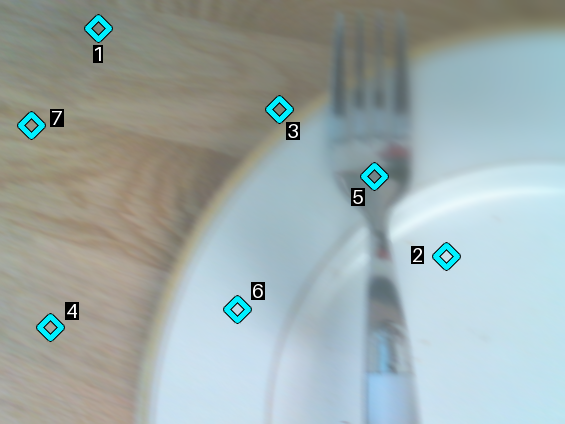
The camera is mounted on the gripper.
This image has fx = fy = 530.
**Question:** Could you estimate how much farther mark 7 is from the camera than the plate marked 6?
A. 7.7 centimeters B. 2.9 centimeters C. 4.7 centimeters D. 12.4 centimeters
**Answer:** C.

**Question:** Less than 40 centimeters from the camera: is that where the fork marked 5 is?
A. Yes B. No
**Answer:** A.

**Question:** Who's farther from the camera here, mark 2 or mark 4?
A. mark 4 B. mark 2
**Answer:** A.

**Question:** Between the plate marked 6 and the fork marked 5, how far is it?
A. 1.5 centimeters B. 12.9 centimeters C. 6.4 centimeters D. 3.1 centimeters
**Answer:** C.

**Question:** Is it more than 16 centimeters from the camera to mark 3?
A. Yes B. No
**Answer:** A.

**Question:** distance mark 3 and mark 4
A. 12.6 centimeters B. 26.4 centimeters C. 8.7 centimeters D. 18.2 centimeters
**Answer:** A.

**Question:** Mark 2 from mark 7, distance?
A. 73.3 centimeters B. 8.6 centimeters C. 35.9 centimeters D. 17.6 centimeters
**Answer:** D.

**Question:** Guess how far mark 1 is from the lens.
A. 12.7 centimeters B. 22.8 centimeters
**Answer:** B.

